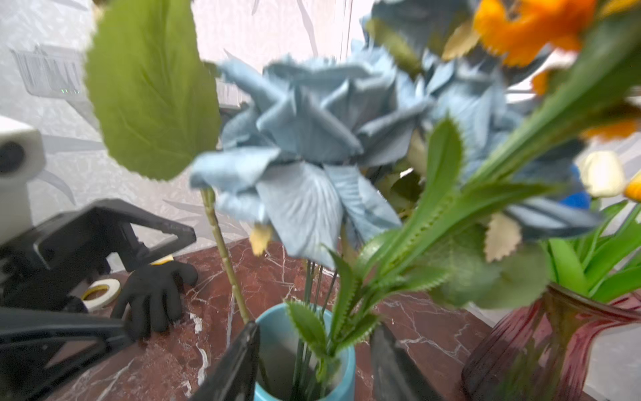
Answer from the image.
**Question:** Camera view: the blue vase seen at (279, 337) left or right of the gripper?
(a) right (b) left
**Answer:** b

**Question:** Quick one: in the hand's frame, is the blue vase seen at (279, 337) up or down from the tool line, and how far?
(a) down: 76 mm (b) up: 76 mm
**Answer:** a

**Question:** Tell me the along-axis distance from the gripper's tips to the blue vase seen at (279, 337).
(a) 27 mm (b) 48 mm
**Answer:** b

